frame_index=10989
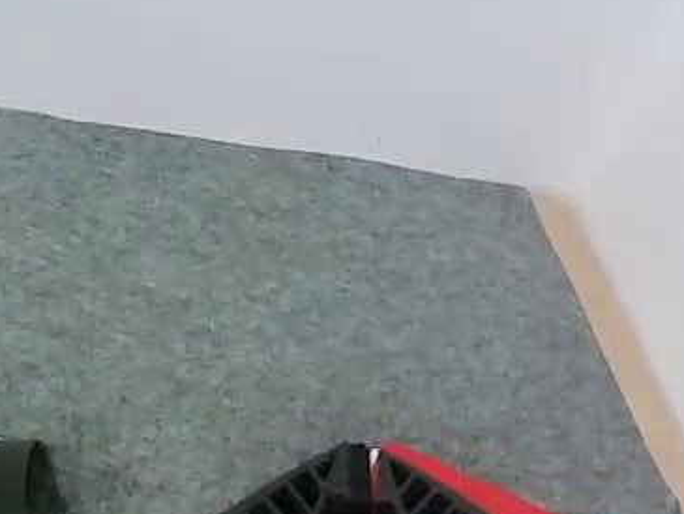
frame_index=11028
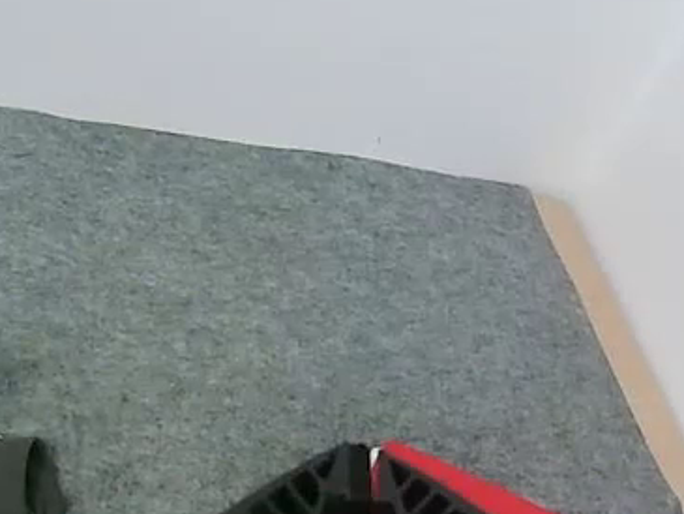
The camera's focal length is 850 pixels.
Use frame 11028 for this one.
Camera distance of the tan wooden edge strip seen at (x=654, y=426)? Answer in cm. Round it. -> 58cm
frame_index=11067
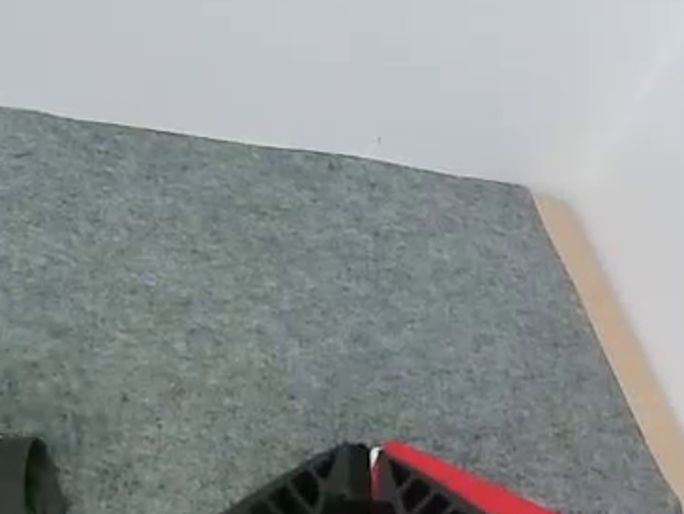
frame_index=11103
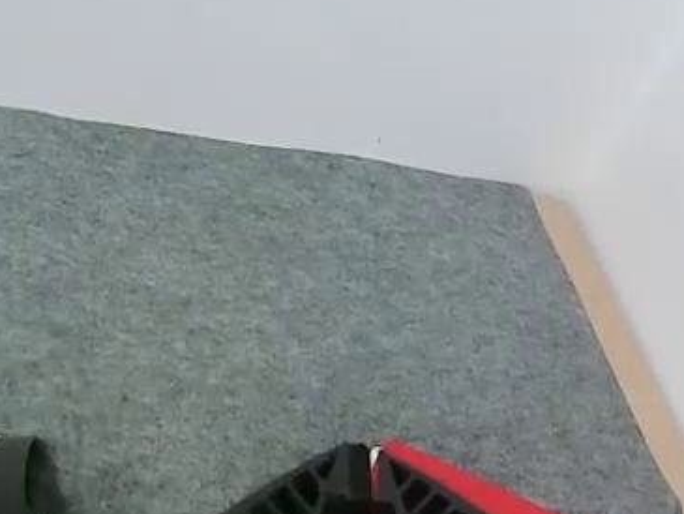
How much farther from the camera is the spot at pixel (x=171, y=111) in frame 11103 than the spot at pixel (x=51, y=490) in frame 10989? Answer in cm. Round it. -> 18cm
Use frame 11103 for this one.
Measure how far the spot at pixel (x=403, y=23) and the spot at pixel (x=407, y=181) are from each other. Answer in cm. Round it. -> 12cm
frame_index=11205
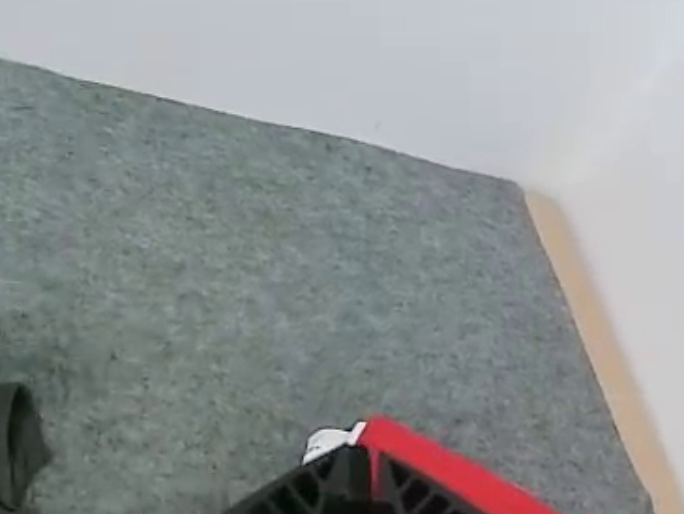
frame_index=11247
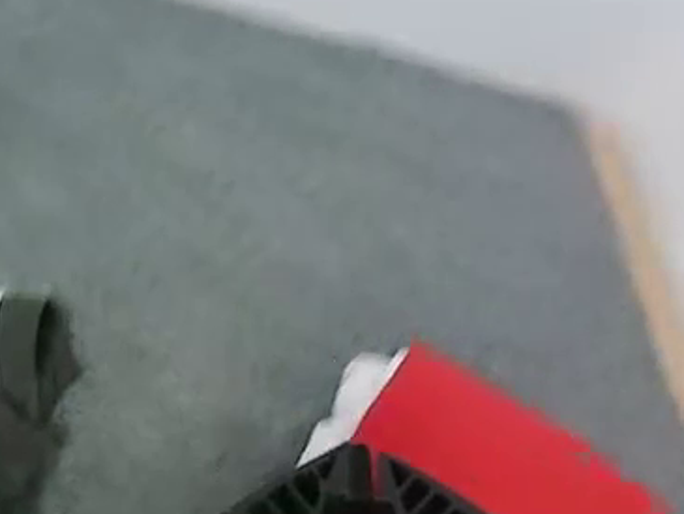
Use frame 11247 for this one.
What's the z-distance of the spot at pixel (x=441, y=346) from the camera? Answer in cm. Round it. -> 49cm
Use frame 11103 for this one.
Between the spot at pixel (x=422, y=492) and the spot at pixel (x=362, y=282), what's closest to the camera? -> the spot at pixel (x=422, y=492)
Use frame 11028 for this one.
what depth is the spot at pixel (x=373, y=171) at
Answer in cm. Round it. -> 63cm
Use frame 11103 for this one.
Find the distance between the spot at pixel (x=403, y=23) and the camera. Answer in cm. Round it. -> 56cm
